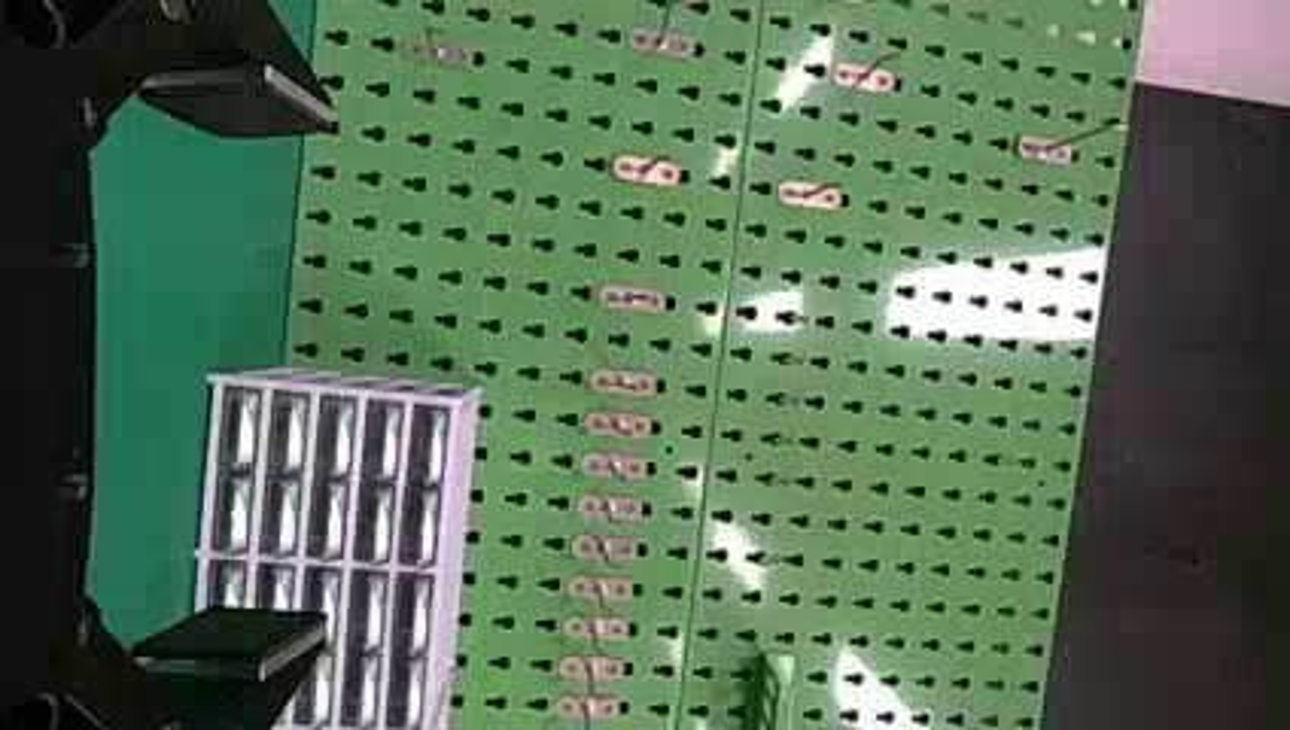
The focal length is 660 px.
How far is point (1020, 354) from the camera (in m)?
0.837
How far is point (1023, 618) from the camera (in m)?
0.859
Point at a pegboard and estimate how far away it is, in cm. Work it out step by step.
Position in the image: (841, 320)
Edge pixels: (311, 365), (1090, 365)
Size in pixels = 1090 - 311 = 779 px
True size ≈ 95.9 cm
Distance = focal length · true size / size in pixels = 660 · 95.9 / 779 = 81.3 cm
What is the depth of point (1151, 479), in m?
0.944
